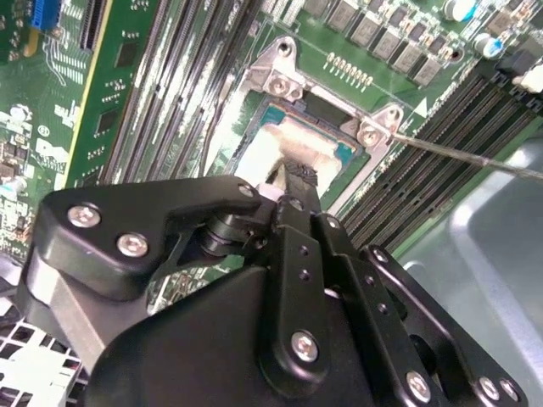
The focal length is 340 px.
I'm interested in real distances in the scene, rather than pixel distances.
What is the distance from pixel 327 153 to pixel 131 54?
0.09 metres

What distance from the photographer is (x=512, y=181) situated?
6.30 inches

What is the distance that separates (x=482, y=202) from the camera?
0.556 feet

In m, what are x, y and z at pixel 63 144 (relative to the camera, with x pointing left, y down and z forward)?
(0.101, -0.028, 0.164)

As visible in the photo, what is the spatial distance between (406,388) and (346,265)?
0.125 ft

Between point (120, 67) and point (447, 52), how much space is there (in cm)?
12.7

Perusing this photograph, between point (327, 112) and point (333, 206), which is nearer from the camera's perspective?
point (327, 112)

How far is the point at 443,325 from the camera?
0.10 m

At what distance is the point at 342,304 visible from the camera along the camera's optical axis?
9.0cm

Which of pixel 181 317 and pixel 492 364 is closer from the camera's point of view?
pixel 181 317

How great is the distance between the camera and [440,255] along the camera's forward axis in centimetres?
17.6

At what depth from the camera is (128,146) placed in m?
0.16

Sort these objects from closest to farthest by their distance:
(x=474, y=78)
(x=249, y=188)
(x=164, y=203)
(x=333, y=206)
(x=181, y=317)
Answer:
(x=181, y=317) < (x=164, y=203) < (x=249, y=188) < (x=474, y=78) < (x=333, y=206)

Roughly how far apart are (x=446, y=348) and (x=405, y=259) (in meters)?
0.11

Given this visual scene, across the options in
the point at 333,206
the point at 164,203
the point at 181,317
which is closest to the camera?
the point at 181,317

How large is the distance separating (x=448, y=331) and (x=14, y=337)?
0.28m

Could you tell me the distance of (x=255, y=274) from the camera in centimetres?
8.3

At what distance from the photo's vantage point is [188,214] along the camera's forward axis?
0.09 meters

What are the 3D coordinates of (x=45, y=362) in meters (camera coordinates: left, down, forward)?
(0.157, 0.113, 0.233)

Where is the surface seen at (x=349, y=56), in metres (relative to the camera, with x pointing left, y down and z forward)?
(-0.032, -0.059, 0.136)

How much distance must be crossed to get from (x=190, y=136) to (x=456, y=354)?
13.2 cm

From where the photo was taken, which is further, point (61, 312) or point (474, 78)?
point (474, 78)

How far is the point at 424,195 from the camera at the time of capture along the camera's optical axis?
0.17 metres
